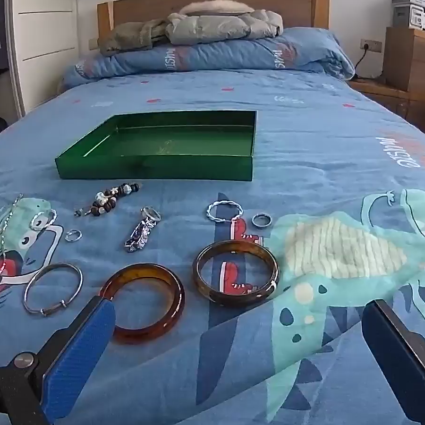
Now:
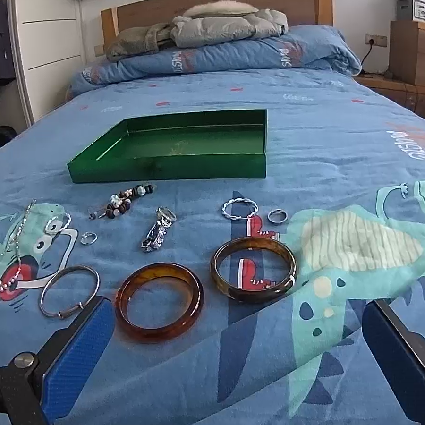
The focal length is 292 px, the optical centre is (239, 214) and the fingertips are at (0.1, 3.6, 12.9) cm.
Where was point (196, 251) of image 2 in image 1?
[179, 253]
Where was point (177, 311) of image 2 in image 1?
[158, 313]
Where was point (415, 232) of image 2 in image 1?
[400, 240]
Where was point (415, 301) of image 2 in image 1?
[397, 310]
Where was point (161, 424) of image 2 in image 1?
[141, 424]
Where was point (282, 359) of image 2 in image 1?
[261, 364]
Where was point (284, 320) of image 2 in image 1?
[265, 325]
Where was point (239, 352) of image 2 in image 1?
[218, 355]
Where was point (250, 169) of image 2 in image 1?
[236, 171]
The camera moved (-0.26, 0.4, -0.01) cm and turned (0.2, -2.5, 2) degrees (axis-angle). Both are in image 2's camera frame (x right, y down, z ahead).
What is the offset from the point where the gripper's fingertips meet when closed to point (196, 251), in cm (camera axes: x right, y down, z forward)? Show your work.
Same point in image 1: (179, 253)
Lens distortion: small
With the camera's turn undone = (179, 253) rotated by (-0.2, 2.5, -2) degrees = (194, 256)
Shift in y = 256 - 251 = 5 px, too small to triangulate
Estimated depth ~ 27.4 cm
Right of the camera = (x - centre x) * depth / focal length = (196 - 239) * 27.4 / 292 = -4.0 cm
Down from the camera = (y - centre y) * depth / focal length = (251 - 214) * 27.4 / 292 = 3.5 cm
From the fingertips = (right, down, depth) - fingertips = (-4.0, 3.5, 27.4) - (0.1, 3.6, 12.9) = (-4.1, -0.1, 14.5) cm
Between the fingers? no
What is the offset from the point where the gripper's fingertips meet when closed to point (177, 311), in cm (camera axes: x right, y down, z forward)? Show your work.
Same point in image 1: (158, 313)
Lens distortion: too large to triangulate
Estimated depth ~ 22.1 cm
Right of the camera ~ -4.9 cm
Down from the camera ~ 7.9 cm
From the fingertips = (right, down, depth) - fingertips = (-4.9, 7.9, 22.1) - (0.1, 3.6, 12.9) = (-5.0, 4.3, 9.2) cm
Between the fingers? no
